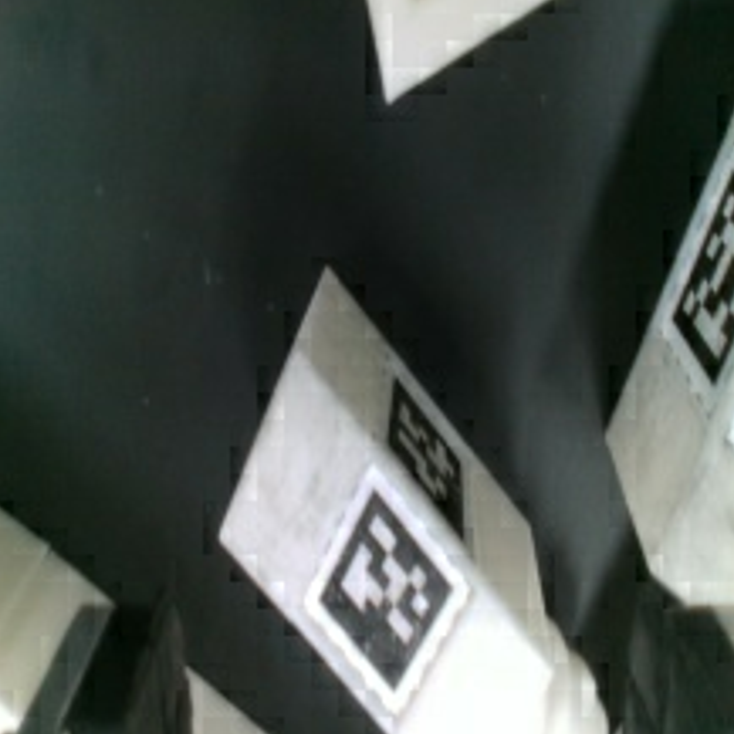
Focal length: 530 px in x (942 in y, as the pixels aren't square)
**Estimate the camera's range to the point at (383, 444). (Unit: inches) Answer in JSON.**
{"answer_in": 4.0}

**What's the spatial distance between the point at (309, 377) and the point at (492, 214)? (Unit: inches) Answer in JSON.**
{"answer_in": 1.9}

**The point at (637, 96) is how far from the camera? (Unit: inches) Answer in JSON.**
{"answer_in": 4.3}

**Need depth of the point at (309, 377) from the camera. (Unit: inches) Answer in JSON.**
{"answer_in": 3.8}

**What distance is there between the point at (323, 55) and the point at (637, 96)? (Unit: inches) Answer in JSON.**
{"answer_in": 2.6}

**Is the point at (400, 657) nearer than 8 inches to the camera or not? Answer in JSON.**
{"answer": true}

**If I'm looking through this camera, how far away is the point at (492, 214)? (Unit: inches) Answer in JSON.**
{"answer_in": 4.6}

